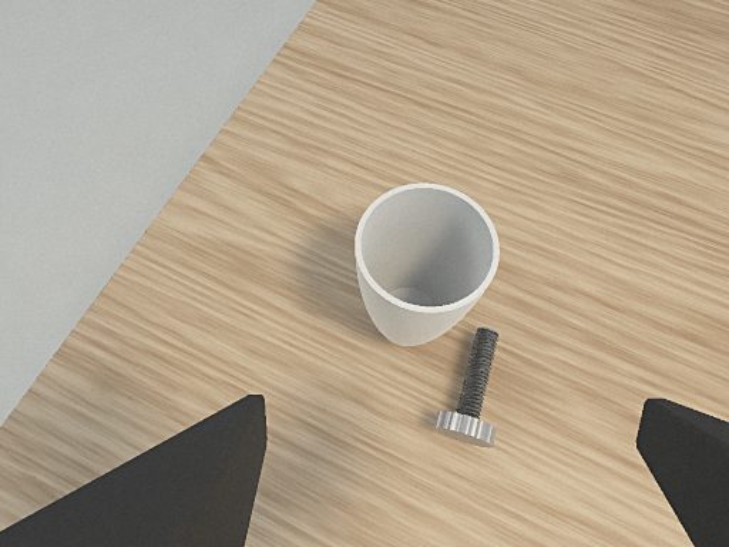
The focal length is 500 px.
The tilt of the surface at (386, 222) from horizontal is 87 deg.
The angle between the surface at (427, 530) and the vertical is 90 deg.
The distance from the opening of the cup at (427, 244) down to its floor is 4.5 inches.
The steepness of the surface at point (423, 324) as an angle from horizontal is 87 deg.
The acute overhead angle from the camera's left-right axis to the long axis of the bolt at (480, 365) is 72 deg.
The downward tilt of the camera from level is 67 deg.
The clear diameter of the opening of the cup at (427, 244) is 2.7 inches.
